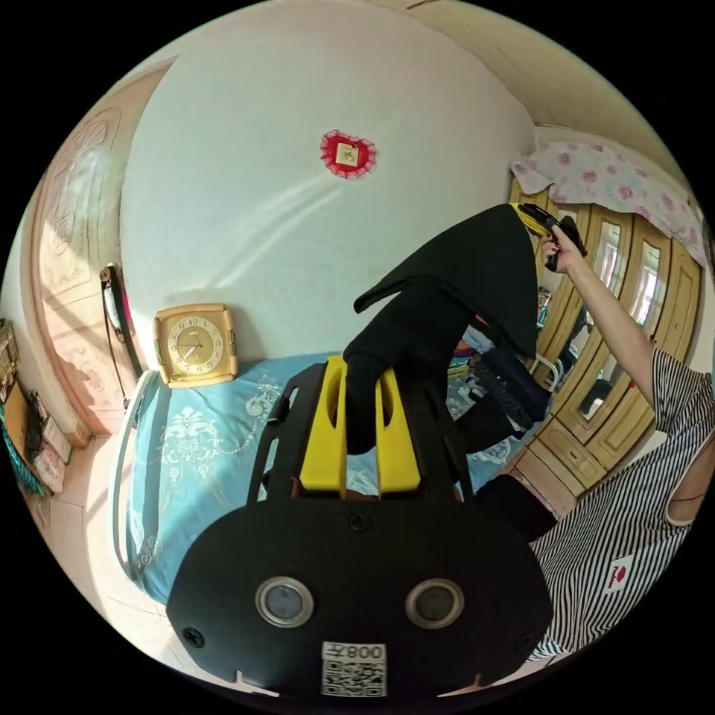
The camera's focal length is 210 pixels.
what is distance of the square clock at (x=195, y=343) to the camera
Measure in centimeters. 96.0 centimeters.
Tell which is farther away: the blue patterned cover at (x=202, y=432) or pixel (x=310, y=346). Pixel (x=310, y=346).
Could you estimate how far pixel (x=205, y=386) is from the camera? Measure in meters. 1.016 meters.
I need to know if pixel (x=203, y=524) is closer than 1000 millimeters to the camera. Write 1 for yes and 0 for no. 1
